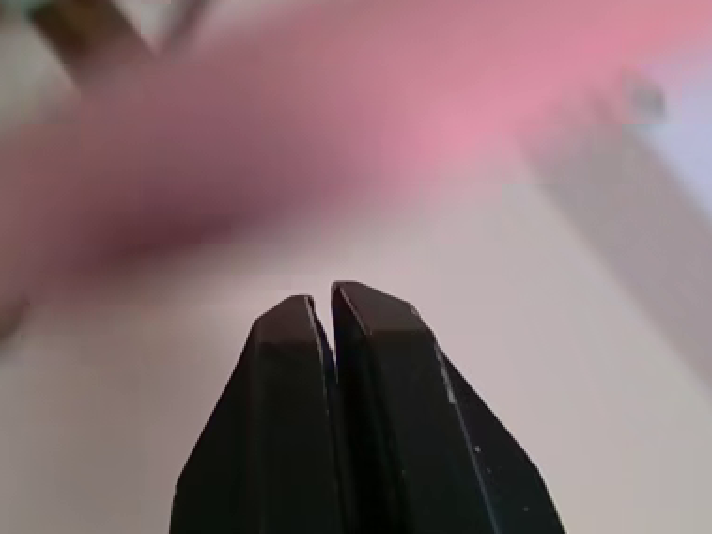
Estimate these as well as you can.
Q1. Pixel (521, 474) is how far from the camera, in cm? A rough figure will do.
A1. 7 centimetres

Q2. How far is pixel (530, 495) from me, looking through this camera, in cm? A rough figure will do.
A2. 7 centimetres

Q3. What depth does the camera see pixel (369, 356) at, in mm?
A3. 76 millimetres

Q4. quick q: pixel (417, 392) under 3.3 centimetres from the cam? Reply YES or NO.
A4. NO

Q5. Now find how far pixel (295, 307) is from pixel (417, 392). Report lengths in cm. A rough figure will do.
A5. 2 centimetres

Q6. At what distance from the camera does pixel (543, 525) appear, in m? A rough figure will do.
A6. 0.06 metres

